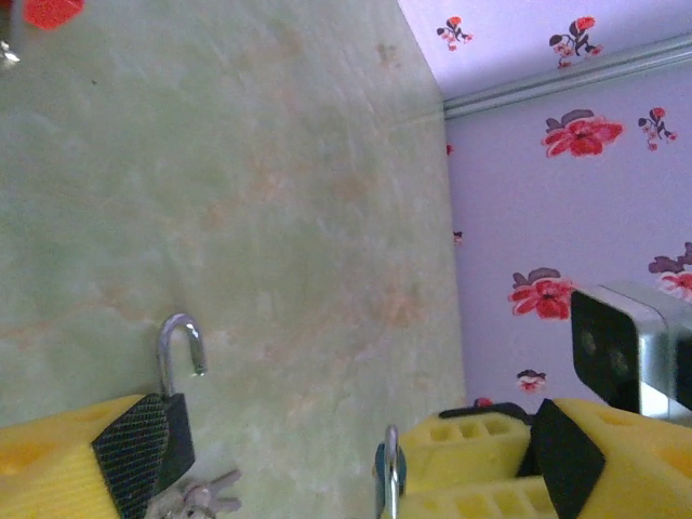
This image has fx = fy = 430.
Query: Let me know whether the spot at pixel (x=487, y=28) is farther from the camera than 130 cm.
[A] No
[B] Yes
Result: [A] No
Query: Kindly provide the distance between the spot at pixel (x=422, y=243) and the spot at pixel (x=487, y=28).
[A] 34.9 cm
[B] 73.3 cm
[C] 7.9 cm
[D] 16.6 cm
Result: [A] 34.9 cm
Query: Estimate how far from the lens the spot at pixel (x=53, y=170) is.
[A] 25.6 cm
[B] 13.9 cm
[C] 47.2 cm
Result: [B] 13.9 cm
